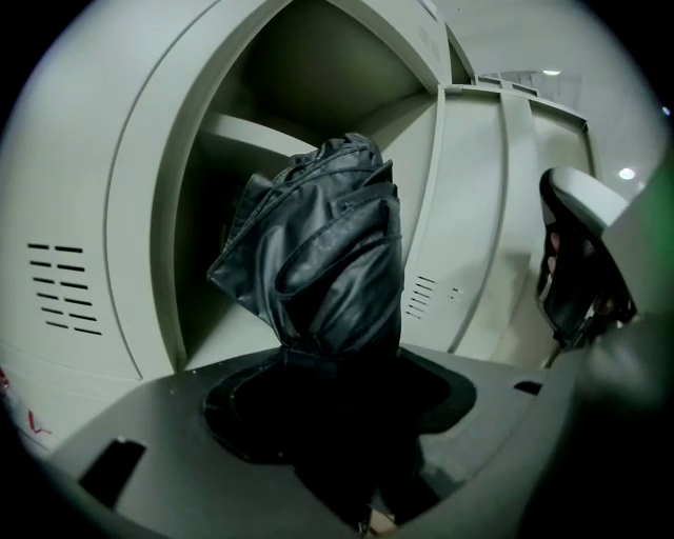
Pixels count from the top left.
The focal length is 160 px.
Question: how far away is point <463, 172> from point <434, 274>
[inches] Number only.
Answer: 5.8

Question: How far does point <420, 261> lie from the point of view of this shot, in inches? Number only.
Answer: 8.2

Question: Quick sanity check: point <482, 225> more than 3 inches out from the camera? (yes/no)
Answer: Yes.

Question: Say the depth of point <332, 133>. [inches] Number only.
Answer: 16.3

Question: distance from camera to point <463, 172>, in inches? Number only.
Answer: 6.4

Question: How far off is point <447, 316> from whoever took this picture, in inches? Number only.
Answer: 7.4

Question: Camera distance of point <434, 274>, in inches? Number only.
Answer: 7.8

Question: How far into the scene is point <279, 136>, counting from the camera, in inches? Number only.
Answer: 4.6

